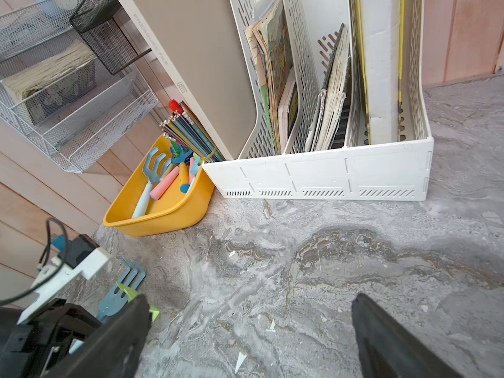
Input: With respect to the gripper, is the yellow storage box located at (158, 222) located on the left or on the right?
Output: left
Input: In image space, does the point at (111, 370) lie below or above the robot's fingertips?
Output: below
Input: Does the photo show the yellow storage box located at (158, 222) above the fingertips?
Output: yes
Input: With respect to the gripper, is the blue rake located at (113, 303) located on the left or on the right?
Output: left
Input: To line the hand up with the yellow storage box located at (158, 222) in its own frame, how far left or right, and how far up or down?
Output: 18.8 centimeters to the left and 15.7 centimeters down
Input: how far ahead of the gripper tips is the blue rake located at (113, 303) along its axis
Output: around 19.1 centimeters
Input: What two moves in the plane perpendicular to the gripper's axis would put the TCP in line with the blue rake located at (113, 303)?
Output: 25.6 centimeters to the left and 26.3 centimeters down
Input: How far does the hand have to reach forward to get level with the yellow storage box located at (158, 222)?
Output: around 27.8 centimeters
